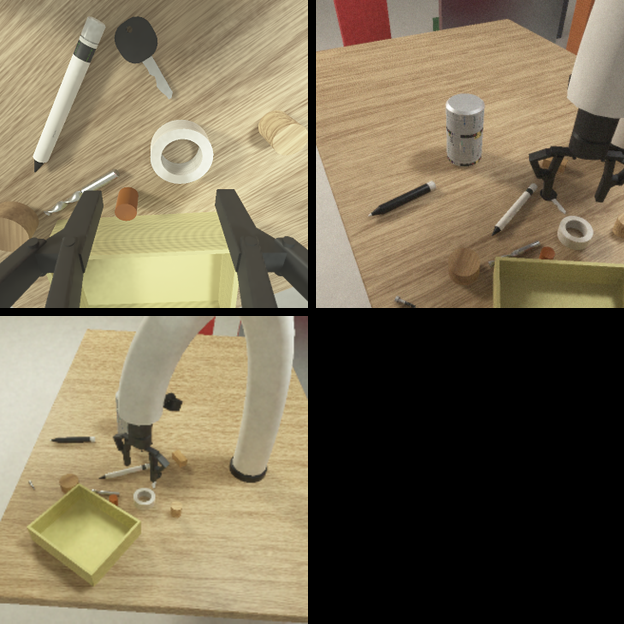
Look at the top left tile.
What's the depth of the tray in this frame in centimetres? Return JSON.
=> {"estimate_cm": 28.3}
To aim at the key, where should the TCP go, across and up or down in centimetres? Return JSON. Use signs: + is right and down.
=> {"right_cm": -1.2, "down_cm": -7.0}
In the picture from the camera on the wrist, what's the up/down difference between the tray and the gripper's direction line in centimetres? Return JSON. Positive means down.
=> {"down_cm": 16.4}
What distance along the pointing axis separates the jaws from the key in centimetres? Return JSON.
=> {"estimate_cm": 7.4}
For the next grasp on the drill bit, shift left or shift right? Return JSON.
=> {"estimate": "left"}
How far in front of the end effector tip, along its axis, is the drill bit in centimetres? Return JSON.
=> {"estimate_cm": 7.0}
